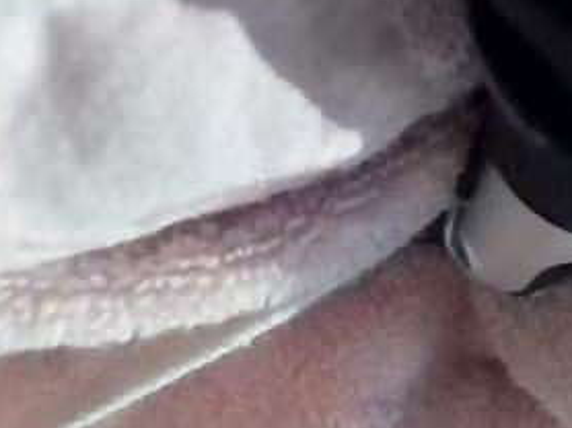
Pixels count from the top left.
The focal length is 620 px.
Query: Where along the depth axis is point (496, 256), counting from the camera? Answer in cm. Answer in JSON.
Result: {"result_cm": 7.7}
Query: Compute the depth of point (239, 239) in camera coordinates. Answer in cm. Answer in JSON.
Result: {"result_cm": 8.2}
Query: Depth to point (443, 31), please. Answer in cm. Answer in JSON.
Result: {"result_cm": 6.8}
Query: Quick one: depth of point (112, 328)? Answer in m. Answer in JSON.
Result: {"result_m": 0.090}
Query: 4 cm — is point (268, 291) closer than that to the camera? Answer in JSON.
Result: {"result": false}
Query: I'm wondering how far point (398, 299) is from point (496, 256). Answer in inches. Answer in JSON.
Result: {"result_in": 0.9}
